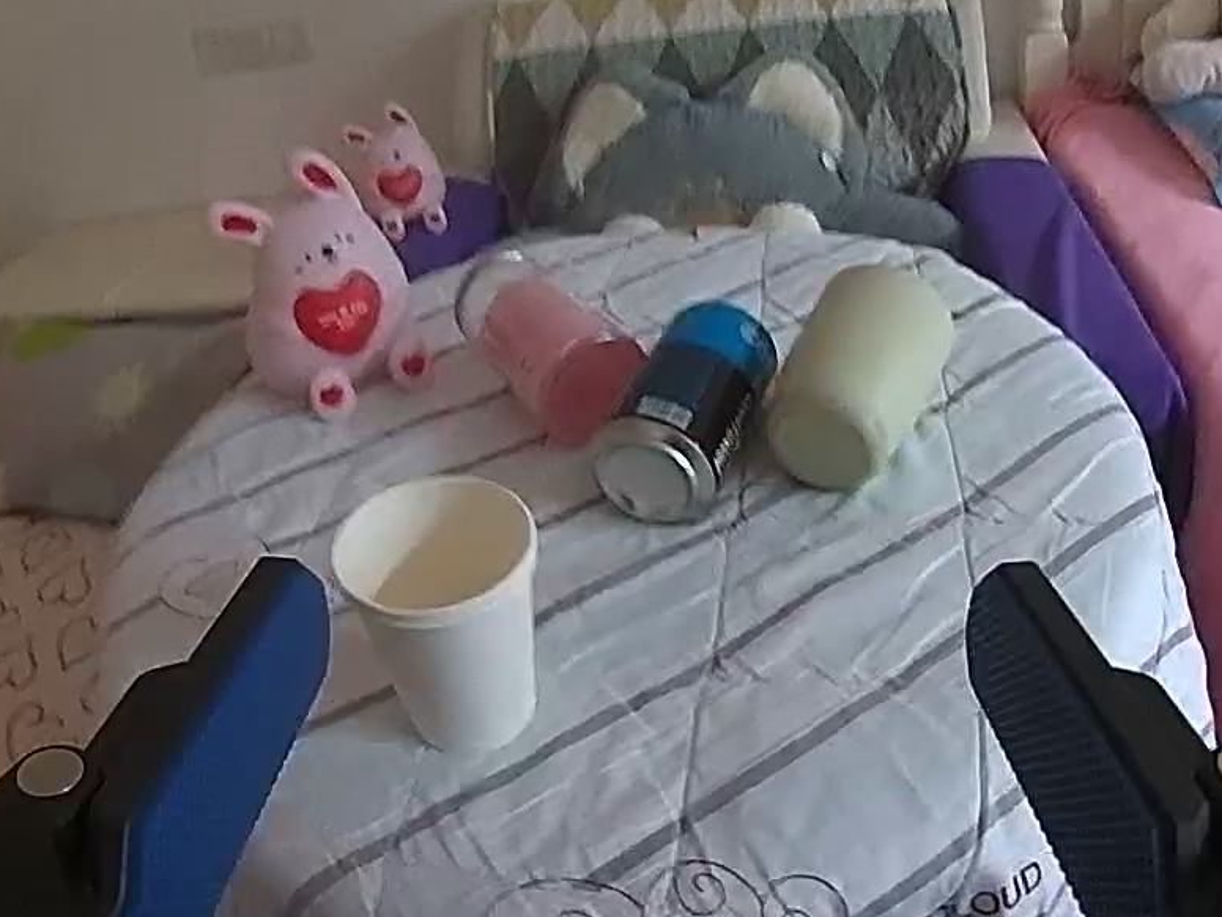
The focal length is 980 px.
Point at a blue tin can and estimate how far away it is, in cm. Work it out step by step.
Pixel: (665, 452)
Opposite edges: (634, 380), (739, 445)
Apparent span = √((739 - 634)² + (445 - 380)²) = 123 px
Actual span ≈ 5.8 cm
Distance = focal length · actual span / apparent span = 980 · 5.8 / 123 = 46.2 cm
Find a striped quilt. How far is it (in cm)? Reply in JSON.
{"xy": [753, 900], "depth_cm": 28.5}
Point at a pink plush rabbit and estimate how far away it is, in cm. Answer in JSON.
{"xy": [325, 325], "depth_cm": 58.2}
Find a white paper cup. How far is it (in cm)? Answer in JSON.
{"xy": [438, 560], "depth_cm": 33.6}
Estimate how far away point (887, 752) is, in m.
0.322
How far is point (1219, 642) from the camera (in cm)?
63.6
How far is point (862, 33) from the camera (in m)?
1.269
